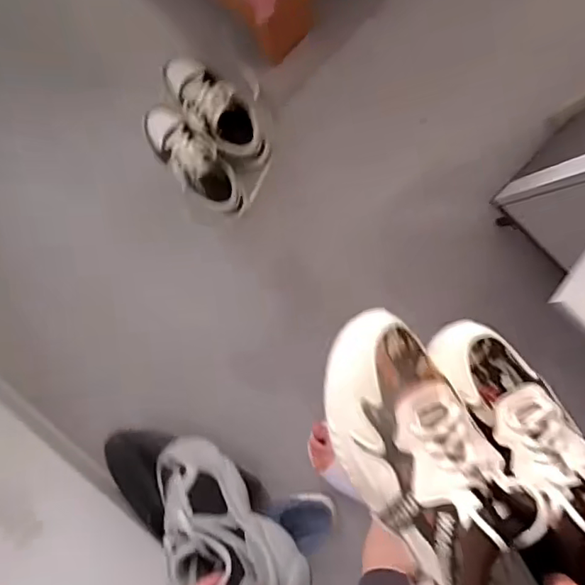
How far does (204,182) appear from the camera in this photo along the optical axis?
42.32 inches

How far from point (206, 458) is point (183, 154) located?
62.3 cm

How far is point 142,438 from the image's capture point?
1247 millimetres

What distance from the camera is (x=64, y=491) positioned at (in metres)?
1.057

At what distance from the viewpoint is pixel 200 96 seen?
1.121m

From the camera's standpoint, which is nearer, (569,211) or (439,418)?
(439,418)

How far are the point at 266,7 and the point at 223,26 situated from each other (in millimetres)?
332

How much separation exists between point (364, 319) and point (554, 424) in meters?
0.185

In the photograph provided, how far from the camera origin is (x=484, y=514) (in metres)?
0.398

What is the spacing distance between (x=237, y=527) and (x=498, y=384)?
35.8 centimetres

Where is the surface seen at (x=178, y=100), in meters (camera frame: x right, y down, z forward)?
(-0.235, -0.396, 1.136)

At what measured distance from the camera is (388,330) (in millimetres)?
453

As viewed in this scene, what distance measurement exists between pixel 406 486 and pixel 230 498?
13.86 inches

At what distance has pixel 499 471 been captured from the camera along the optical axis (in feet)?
1.405

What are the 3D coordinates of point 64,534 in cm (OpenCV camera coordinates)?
(-40.5, 42.9, 102.7)

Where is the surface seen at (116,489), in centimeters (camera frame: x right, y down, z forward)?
(-37.0, 41.4, 120.9)

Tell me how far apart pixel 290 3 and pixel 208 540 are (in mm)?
954

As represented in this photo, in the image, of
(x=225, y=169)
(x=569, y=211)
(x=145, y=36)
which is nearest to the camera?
(x=569, y=211)

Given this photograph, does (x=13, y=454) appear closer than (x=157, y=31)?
Yes

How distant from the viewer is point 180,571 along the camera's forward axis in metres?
0.649

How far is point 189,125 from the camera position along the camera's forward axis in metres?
1.132

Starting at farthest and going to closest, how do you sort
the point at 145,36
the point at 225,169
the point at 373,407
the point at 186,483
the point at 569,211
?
the point at 145,36, the point at 225,169, the point at 569,211, the point at 186,483, the point at 373,407

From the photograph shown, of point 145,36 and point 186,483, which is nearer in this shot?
point 186,483
